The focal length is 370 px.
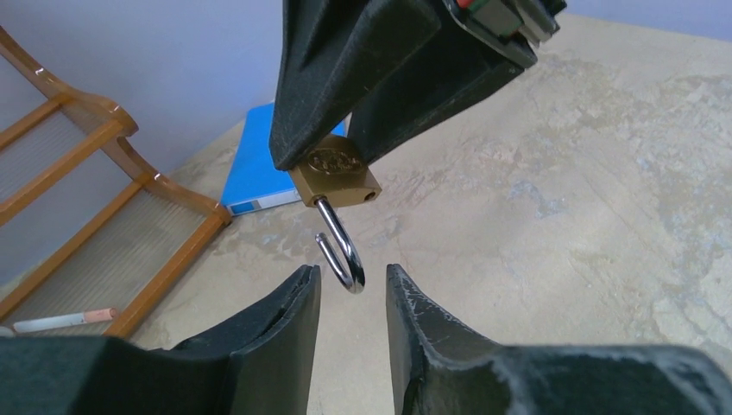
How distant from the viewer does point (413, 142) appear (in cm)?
47.5

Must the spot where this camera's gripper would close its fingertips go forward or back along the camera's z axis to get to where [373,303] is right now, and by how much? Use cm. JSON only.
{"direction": "forward", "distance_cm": 20.2}

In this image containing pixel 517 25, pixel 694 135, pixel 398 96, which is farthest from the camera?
pixel 694 135

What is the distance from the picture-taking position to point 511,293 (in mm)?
327

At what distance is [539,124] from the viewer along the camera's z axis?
44.6 cm

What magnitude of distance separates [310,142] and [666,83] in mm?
506

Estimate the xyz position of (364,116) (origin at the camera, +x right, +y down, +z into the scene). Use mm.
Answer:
(-3, -42, 163)

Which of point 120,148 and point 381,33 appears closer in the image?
point 381,33

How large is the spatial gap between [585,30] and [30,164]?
28.54 inches

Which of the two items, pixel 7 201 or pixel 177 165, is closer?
pixel 7 201

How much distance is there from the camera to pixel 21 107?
400 mm

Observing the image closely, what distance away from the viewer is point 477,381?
0.043m

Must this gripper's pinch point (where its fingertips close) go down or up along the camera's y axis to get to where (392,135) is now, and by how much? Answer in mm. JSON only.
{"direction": "up", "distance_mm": 56}

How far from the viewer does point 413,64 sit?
0.147m

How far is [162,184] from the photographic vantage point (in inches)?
18.20

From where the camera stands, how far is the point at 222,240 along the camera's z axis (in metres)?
0.442

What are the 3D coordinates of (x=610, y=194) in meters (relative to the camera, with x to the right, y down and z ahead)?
(0.238, -0.017, 0.366)

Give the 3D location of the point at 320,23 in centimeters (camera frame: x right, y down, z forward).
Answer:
(-1.5, -5.7, 11.2)

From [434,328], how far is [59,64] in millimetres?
541

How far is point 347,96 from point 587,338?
28.7cm

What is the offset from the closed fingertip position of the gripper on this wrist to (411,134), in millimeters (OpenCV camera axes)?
(24, -56, 5)

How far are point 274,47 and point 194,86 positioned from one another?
0.458ft

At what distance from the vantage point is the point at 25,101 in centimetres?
40.2

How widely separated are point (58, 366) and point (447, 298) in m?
0.327

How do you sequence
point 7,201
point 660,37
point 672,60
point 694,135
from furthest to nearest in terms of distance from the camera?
point 660,37, point 672,60, point 694,135, point 7,201

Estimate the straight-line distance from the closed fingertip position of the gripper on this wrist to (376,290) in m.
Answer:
0.216

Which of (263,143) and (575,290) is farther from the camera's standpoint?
(263,143)
